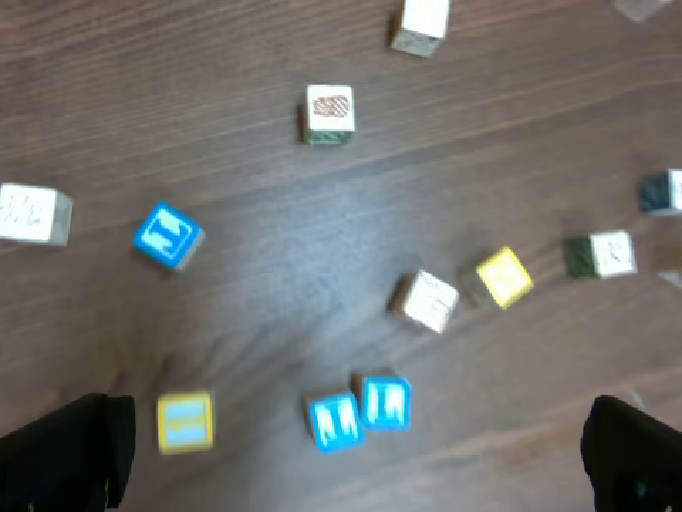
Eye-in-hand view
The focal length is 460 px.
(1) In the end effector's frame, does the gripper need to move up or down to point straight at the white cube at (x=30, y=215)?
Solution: down
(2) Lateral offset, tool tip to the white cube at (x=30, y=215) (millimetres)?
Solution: 179 mm to the left
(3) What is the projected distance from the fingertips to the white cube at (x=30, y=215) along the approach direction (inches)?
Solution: 7.0 in
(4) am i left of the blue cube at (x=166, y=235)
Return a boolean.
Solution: false
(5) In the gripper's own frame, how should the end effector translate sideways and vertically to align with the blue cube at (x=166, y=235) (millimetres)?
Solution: 104 mm to the left, 39 mm down
